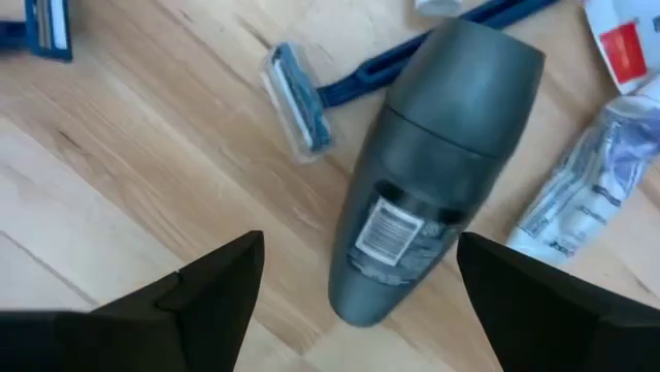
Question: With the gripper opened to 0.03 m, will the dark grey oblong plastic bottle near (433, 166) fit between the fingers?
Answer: nope

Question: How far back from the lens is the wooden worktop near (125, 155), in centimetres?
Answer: 14.0 cm

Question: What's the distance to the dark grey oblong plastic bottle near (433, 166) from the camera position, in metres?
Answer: 0.100 m

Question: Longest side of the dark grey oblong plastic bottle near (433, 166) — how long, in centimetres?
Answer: 11.1 cm

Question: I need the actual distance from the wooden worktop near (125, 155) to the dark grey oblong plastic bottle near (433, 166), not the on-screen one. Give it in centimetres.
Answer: 12.4 cm

